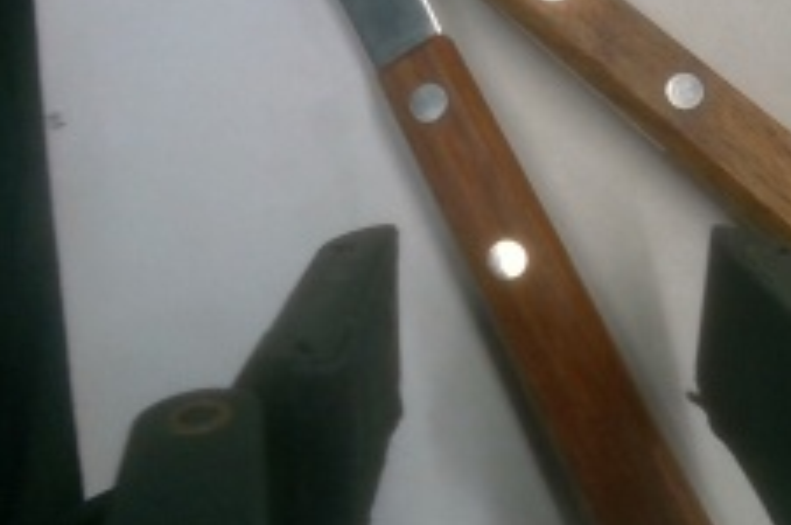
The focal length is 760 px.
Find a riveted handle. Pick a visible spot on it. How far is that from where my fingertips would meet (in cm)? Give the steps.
Where the fingertips would meet: at (542, 275), depth ~ 11.2 cm
Riveted handle: at (722, 138), depth ~ 11.8 cm
Forward = object depth - fingertip depth = 11.8 - 11.2 = 0.6 cm
Right of the fingertips ~ 2.8 cm
Down from the fingertips ~ -2.1 cm
Total distance = sqrt(forward**2 + right**2 + down**2) = sqrt(0.6**2 + 2.8**2 + (-2.1)**2) = 3.6 cm
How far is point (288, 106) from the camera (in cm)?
12.8
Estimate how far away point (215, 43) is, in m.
0.130
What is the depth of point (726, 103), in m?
0.119
